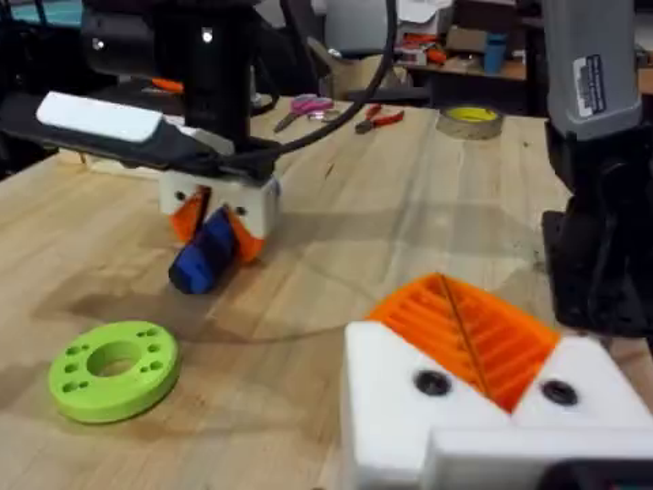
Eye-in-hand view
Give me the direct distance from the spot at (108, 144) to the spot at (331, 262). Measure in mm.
253

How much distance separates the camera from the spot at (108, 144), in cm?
31.1

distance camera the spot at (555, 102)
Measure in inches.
16.3

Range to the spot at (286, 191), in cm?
64.3

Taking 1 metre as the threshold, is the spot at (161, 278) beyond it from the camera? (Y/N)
N

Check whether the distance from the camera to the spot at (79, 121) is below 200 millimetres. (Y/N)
N

